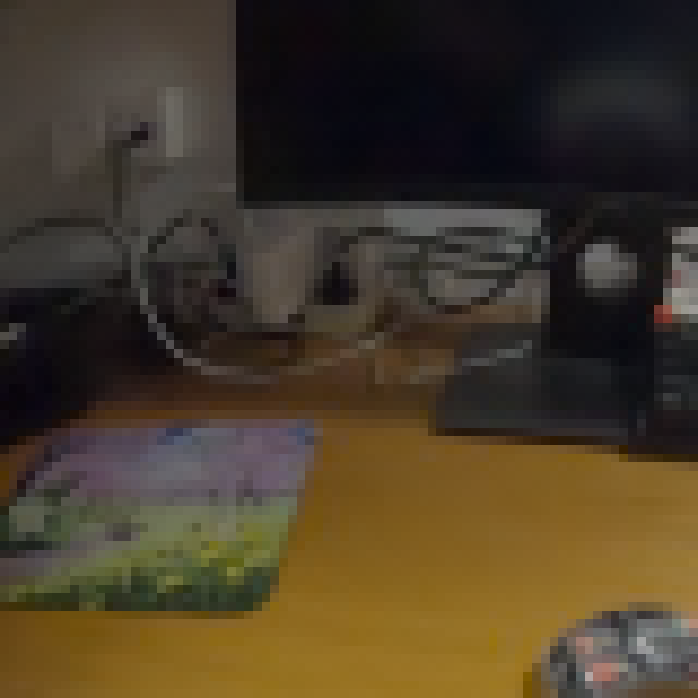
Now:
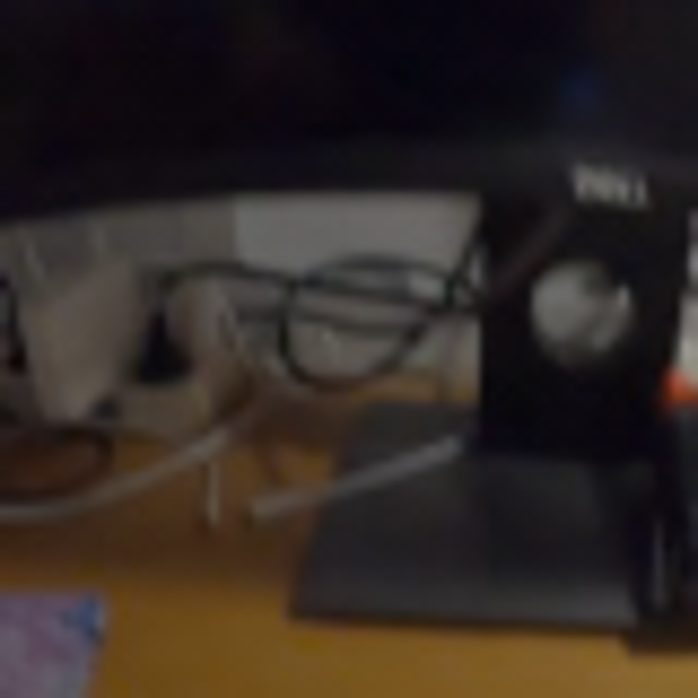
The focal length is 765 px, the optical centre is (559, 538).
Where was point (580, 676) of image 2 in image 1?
[592, 466]
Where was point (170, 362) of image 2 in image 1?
[343, 291]
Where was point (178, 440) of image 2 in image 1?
[350, 339]
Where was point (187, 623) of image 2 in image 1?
[369, 435]
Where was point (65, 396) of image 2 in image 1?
[275, 310]
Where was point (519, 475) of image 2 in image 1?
[568, 365]
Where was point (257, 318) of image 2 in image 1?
[400, 266]
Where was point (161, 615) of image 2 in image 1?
[352, 431]
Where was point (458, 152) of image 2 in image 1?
[533, 187]
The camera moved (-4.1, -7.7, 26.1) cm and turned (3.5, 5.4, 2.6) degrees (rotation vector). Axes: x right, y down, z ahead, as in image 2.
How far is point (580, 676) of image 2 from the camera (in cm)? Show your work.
In image 1: (592, 466)
Lens distortion: small
Corrected for the turn = (592, 466) rotated by (-3.5, -5.4, -2.6) degrees = (518, 513)
Shift in y = 513 - 676 = -163 px
Pixels from centre = 513 - 538 = -25 px
Depth = (focal length * move down - pixels from centre * move ahead) / shift = (765 * (-7.7) - (-25) * 26.1) / (-163) = (-5890.5 - (-652.5)) / (-163) = -5238 / (-163) = 32.1 cm
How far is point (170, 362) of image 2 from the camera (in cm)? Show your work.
In image 1: (343, 291)
Lens distortion: too large to triangulate
Estimated depth ≈ 44.2 cm
